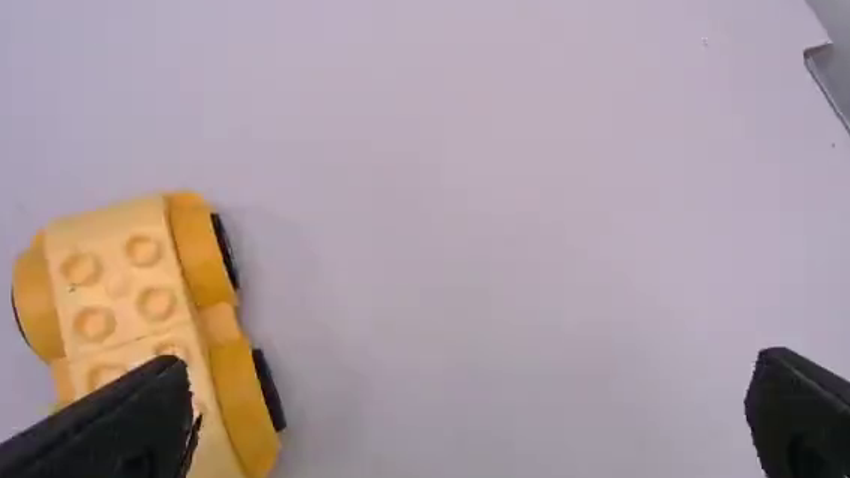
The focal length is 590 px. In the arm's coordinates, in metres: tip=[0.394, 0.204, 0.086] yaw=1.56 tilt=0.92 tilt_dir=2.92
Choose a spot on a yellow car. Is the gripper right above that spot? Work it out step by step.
Yellow car: pixel (123, 283)
Where the gripper would land: (386, 418)
Error right in the image ≈ -0.080 m
Error up in the image ≈ 0.032 m
Image right, in the arm's axes = (cos(yaw), sin(yaw)) = (cos(1.56), sin(1.56)) = (0.011, 1.000)
Image up, in the arm's axes = (-sin(yaw), cos(yaw)) = (-1.000, 0.011)
Move = error right × image right + error up × image up = -0.080 × (0.011, 1.000) + 0.032 × (-1.000, 0.011) = (-0.033, -0.080) m
Goal = tip + move = (0.394, 0.204) + (-0.033, -0.080) = (0.361, 0.124) m
Distance to move = √((-0.033)² + (-0.080)²) = 0.087 m
Lined up (within 0.02 m)? 0.087 ≥ 0.02, so no
